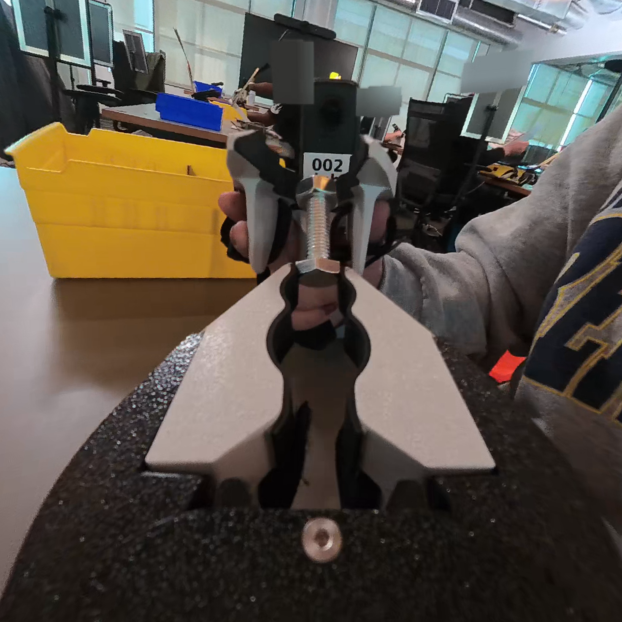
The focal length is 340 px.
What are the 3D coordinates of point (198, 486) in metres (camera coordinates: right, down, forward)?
(-0.020, 0.031, 0.061)

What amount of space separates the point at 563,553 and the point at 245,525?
0.049m

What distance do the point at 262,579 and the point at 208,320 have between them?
0.861 feet

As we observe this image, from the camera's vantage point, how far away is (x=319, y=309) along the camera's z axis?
0.236 meters

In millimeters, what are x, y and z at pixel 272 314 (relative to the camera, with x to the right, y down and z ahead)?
(-12, 1, 104)

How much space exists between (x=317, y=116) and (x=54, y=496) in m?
0.263

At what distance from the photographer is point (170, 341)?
26.2 centimetres

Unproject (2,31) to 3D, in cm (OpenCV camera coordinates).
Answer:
(-128.2, -116.3, 141.2)

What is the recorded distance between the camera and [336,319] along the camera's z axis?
0.831ft

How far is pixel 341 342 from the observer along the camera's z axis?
310 mm

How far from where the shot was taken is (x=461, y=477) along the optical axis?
0.204ft

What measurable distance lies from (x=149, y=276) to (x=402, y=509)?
328mm

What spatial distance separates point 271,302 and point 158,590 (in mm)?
75

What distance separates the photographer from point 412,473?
0.064 metres

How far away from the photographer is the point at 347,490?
0.185 meters

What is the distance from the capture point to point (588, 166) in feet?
0.932

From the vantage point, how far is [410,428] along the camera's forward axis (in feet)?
0.231

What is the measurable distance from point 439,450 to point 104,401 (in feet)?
0.668
